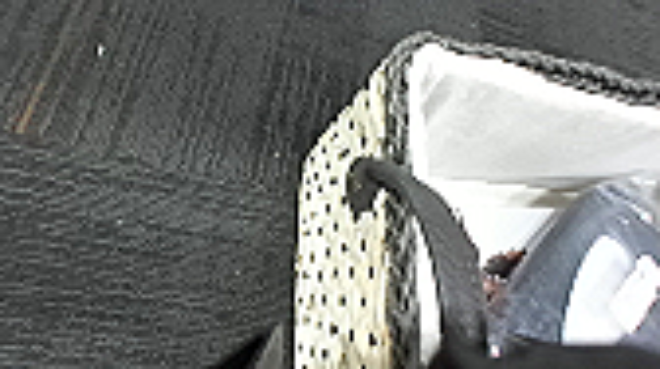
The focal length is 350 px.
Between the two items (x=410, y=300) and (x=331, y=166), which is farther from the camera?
(x=331, y=166)

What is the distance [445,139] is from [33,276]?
1.024 ft

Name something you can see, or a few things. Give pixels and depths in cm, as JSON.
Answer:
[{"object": "cream woven wicker basket", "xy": [343, 276], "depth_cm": 21.1}, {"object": "dark loop handles", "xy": [445, 237], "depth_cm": 10.8}]

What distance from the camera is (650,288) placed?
0.323 m

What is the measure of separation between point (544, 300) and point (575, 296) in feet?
0.212

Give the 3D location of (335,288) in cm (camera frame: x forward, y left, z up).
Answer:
(22.0, -0.7, -5.9)

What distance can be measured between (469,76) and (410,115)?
0.054m

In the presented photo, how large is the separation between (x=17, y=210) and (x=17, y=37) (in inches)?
5.70

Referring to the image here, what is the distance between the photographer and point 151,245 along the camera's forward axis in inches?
10.81

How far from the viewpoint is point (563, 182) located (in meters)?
0.358

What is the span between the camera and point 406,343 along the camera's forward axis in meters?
0.146

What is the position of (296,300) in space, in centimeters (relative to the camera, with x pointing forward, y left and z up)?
(29.5, 2.4, -8.9)

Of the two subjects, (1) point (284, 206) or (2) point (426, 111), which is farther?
(1) point (284, 206)

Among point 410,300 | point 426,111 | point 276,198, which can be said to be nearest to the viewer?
point 410,300

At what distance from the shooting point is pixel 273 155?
326 mm

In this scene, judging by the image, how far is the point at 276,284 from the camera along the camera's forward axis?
0.296 meters

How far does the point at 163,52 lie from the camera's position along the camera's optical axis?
1.046 feet

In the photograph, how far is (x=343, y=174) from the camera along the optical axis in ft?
0.740
